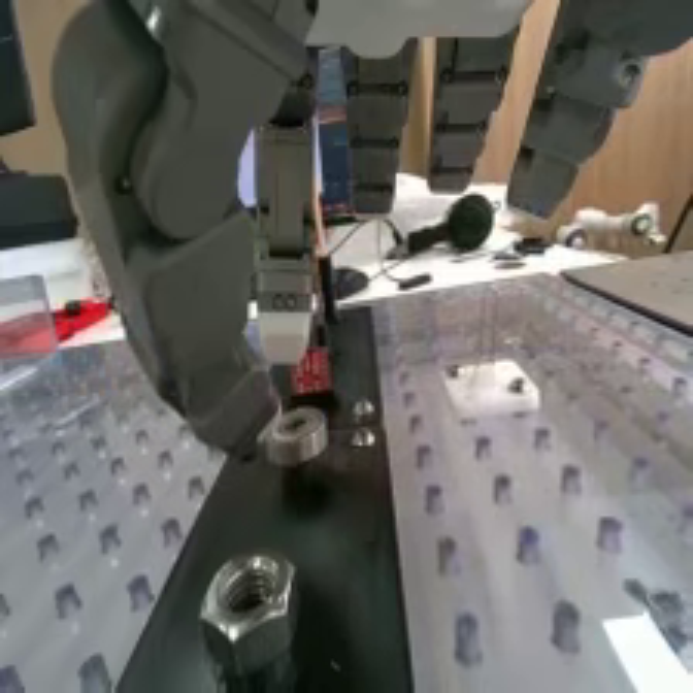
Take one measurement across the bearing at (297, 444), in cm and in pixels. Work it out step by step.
True span ≈ 2.0 cm
Edge pixels: (297, 409), (297, 465)
Span in pixels = 465 - 409 = 56 px
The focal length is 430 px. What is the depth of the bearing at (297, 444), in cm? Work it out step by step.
Distance = focal length · true span / span in pixels = 430 · 2.0 / 56 = 15.4 cm
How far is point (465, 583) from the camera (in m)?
0.118
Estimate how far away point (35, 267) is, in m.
1.124
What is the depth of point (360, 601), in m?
0.108
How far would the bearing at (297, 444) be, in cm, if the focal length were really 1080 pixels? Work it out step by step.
Distance = focal length · true span / span in pixels = 1080 · 2.0 / 56 = 38.6 cm
